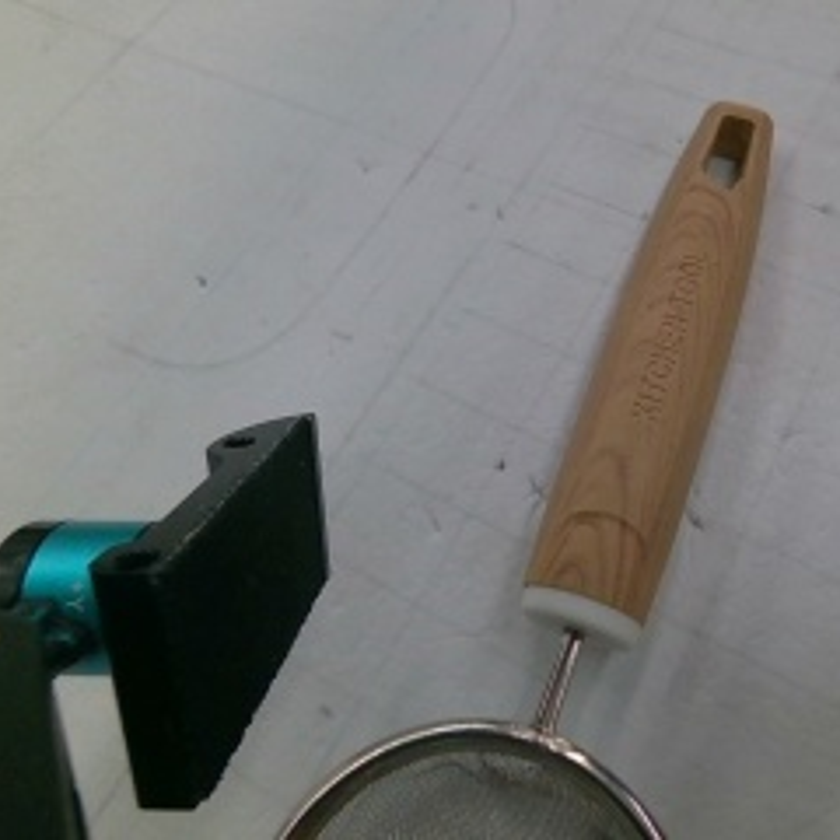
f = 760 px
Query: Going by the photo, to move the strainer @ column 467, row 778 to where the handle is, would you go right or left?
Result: Right
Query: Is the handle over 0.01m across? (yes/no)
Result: Yes
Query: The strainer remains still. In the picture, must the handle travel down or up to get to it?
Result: Down
